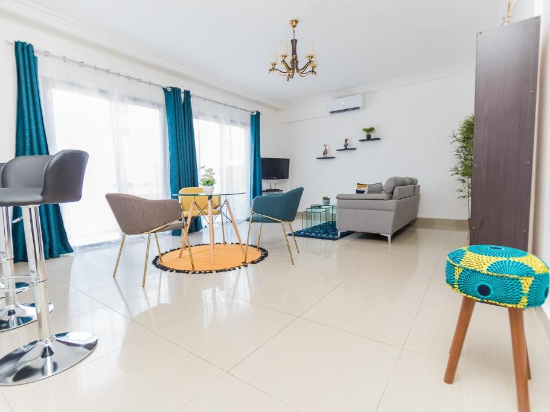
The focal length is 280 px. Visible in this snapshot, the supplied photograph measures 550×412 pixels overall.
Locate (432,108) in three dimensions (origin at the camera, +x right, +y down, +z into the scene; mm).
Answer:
(2918, -1798, 5083)

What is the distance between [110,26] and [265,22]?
192 centimetres

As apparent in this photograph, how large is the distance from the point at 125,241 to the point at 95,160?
1.22 m

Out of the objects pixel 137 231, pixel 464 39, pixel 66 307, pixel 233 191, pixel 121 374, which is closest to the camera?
pixel 121 374

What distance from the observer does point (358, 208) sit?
13.0ft

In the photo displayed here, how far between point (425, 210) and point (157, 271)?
4.76 m

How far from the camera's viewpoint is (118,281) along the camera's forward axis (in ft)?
8.56

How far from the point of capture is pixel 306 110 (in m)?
6.67

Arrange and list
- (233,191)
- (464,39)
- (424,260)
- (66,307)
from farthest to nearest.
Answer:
(233,191) → (464,39) → (424,260) → (66,307)

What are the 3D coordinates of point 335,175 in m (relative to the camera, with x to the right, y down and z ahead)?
(1.40, -0.69, 6.35)

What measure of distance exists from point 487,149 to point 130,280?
316cm

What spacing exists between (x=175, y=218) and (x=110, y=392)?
161 cm

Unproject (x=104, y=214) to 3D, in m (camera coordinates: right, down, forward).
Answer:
(-2.37, 0.12, 3.97)

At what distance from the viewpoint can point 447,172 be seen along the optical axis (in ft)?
16.5

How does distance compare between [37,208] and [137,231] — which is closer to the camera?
[37,208]

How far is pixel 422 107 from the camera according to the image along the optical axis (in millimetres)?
5181

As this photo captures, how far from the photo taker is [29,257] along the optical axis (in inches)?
54.6

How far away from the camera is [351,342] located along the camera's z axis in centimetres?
152

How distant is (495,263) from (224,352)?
130 cm

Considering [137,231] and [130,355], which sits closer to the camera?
[130,355]

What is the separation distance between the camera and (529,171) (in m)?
1.88

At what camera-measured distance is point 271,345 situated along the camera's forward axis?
1.53m

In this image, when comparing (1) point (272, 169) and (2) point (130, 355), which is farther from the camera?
(1) point (272, 169)
